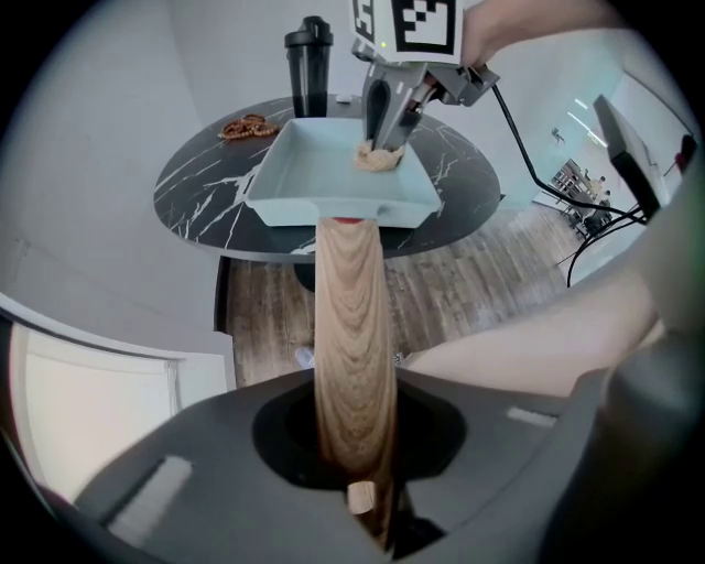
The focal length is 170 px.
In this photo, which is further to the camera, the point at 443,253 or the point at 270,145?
the point at 443,253

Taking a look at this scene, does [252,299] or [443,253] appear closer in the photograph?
[252,299]

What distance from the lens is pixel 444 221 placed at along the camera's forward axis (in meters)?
0.168

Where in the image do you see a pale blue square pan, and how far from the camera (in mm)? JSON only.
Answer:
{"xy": [321, 167], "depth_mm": 183}

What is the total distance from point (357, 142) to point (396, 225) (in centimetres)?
16.6

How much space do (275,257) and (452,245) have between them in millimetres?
1253

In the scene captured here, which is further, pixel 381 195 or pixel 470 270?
pixel 470 270

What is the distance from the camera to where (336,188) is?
0.545ft

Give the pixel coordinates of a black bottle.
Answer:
[308,66]

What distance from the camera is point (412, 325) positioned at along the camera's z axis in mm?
836

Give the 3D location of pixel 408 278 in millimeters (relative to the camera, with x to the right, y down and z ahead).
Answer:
(327, -20, 943)

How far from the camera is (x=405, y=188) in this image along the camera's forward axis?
160 millimetres

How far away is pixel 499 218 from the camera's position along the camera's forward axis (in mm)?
1286

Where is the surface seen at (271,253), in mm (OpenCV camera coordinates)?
(-70, -24, 135)

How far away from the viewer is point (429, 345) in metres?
0.802

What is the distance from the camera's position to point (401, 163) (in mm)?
174

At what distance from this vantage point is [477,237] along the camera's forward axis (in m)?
1.144

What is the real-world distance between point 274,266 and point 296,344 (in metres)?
0.458

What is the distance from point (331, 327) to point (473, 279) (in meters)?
1.221
